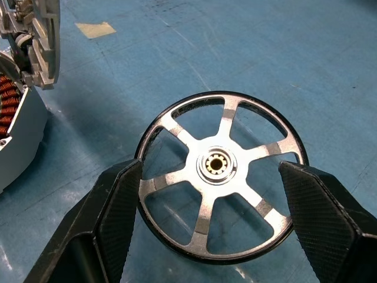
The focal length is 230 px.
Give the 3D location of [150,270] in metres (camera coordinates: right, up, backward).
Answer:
(-0.017, -0.062, -0.111)

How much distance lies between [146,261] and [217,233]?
3.9 centimetres

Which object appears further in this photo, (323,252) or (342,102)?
(342,102)

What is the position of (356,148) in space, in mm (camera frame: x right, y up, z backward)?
(122, -5, -162)

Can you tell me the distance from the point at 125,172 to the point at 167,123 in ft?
0.137

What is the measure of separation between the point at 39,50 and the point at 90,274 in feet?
0.256

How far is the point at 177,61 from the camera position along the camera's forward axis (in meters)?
0.193

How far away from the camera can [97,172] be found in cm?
13.6

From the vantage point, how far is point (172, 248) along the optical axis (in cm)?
10.7

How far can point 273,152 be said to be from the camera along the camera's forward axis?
0.113 metres

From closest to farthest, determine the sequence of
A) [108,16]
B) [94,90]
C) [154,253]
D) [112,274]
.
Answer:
[112,274], [154,253], [94,90], [108,16]

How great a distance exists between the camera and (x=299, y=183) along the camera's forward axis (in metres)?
0.088

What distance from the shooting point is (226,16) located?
237 mm

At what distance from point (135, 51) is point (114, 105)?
0.061 meters

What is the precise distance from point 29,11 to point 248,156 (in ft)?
0.390

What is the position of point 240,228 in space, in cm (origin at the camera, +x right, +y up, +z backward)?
(3.0, -4.7, -12.5)

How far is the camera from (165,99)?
0.560ft

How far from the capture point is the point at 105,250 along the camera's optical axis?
6.2cm

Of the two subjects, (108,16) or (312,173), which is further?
(108,16)

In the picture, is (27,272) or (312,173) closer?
(312,173)

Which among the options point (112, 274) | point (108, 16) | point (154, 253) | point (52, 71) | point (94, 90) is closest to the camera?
point (112, 274)

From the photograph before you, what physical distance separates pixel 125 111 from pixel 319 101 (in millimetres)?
151

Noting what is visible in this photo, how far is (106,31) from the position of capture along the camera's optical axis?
20.6 centimetres
